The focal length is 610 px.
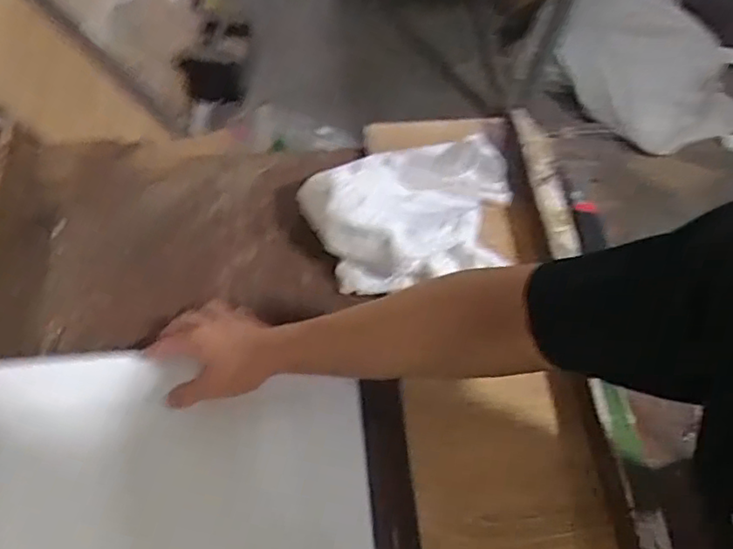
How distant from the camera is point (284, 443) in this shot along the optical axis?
622mm

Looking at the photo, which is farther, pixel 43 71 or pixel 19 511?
pixel 43 71

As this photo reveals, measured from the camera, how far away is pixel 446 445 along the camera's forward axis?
23.93 inches

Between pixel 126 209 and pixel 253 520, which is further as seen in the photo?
pixel 126 209

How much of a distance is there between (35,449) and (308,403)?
10.31 inches

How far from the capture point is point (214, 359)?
56.6 cm

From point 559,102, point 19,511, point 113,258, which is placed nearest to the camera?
point 19,511

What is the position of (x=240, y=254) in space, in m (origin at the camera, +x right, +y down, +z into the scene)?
(-0.152, -0.024, 0.736)

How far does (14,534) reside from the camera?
1.845 feet

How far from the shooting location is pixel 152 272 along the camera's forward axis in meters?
0.772

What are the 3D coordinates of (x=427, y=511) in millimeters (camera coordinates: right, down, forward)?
(58, 227, 582)

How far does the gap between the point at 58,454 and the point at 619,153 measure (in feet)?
5.432

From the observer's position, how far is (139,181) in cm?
77.8

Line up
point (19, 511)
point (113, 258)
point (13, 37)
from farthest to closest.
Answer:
1. point (13, 37)
2. point (113, 258)
3. point (19, 511)

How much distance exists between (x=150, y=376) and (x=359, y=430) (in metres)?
0.216

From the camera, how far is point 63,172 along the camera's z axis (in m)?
0.730

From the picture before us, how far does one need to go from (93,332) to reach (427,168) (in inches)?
17.21

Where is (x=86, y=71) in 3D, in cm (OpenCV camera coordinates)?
(-54.6, -39.6, 118.8)

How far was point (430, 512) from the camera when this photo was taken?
1.908ft

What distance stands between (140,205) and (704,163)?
65.70 inches

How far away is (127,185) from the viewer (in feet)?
2.532

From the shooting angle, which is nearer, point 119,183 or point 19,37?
point 119,183

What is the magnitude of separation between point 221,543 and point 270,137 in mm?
712
